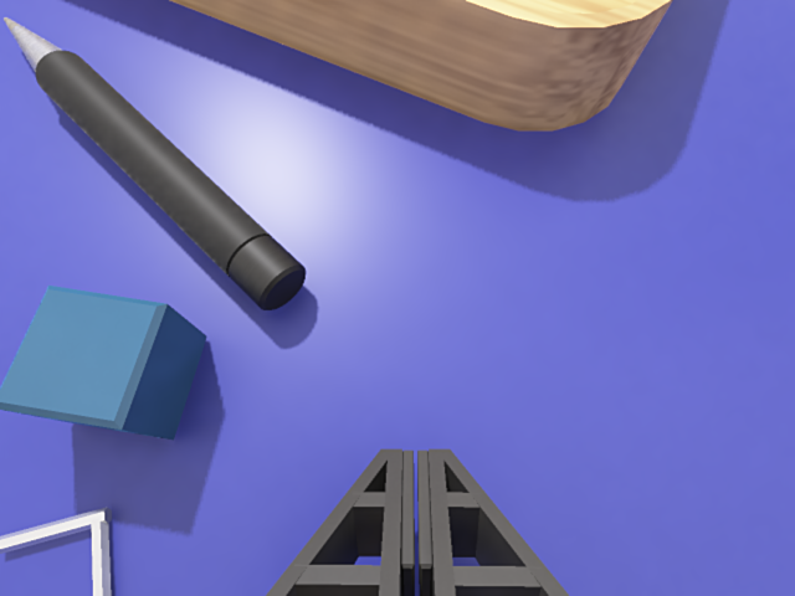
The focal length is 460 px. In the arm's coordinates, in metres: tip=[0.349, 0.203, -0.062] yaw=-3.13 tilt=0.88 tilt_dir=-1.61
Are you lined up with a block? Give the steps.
Block: at (104, 363)
Spot straight below the gripper: (411, 472)
Gap right in the image: about -0.065 m
Gap up in the image: about 0.021 m
Image right, in the arm's axes = (cos(yaw), sin(yaw)) = (cos(-3.13), sin(-3.13)) = (-1.000, -0.012)
Image up, in the arm's axes = (-sin(yaw), cos(yaw)) = (0.012, -1.000)
Move = gap right * image right + gap up * image up = -0.065 * (-1.000, -0.012) + 0.021 * (0.012, -1.000) = (0.065, -0.020) m
New position = tip + move = (0.349, 0.203) + (0.065, -0.020) = (0.414, 0.183) m
Distance to move = sqrt(0.065^2 + (-0.020)^2) = 0.068 m
Lined up (within 0.02 m)? 0.068 >= 0.02, so no
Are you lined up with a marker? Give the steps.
Marker: at (165, 174)
Spot straight below the gripper: (411, 472)
Gap right in the image: about -0.067 m
Gap up in the image: about 0.077 m
Image right, in the arm's axes = (cos(yaw), sin(yaw)) = (cos(-3.13), sin(-3.13)) = (-1.000, -0.012)
Image up, in the arm's axes = (-sin(yaw), cos(yaw)) = (0.012, -1.000)
Move = gap right * image right + gap up * image up = -0.067 * (-1.000, -0.012) + 0.077 * (0.012, -1.000) = (0.068, -0.076) m
New position = tip + move = (0.349, 0.203) + (0.068, -0.076) = (0.417, 0.127) m
Distance to move = sqrt(0.068^2 + (-0.076)^2) = 0.102 m
Lined up (within 0.02 m)? 0.102 >= 0.02, so no
